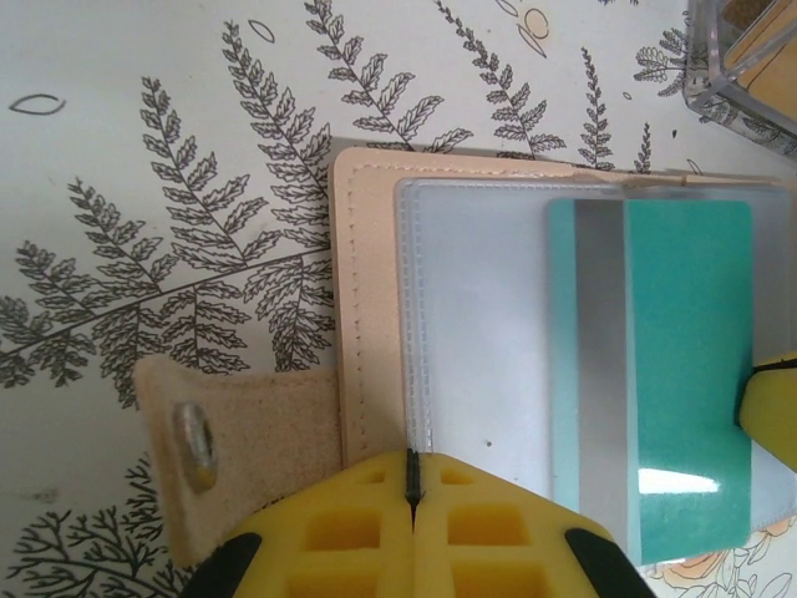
Compared with the fingertips, the card holder located at [367, 313] sits off to the side by 0.8cm left.
Along the gripper's pointing direction, the card holder located at [367, 313] lies ahead of the fingertips by 1.3cm.
In image space, the end effector points at the card holder located at [367, 313] after moving up.
